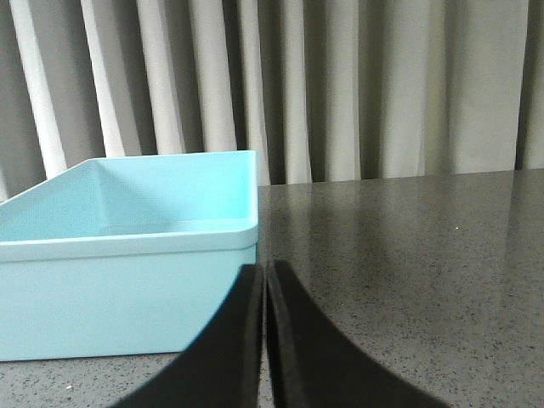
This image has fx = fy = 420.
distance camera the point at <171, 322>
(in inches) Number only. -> 12.3
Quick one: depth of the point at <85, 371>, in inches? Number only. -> 12.2
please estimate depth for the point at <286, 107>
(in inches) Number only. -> 30.6
